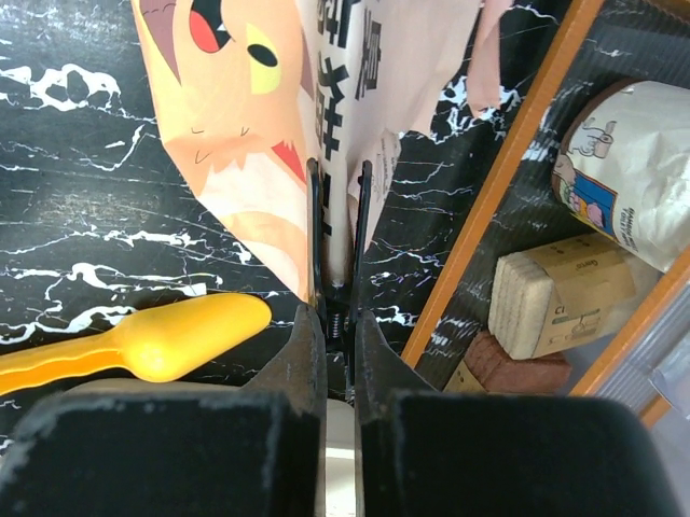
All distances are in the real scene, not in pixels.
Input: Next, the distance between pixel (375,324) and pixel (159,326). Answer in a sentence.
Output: I get 24.4 cm.
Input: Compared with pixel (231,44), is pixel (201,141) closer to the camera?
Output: no
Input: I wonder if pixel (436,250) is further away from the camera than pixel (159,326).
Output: yes
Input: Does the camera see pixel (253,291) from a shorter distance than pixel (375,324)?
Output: no
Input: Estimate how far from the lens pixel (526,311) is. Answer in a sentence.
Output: Its depth is about 38.1 cm.
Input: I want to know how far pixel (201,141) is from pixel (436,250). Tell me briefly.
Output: Looks like 25.2 cm.
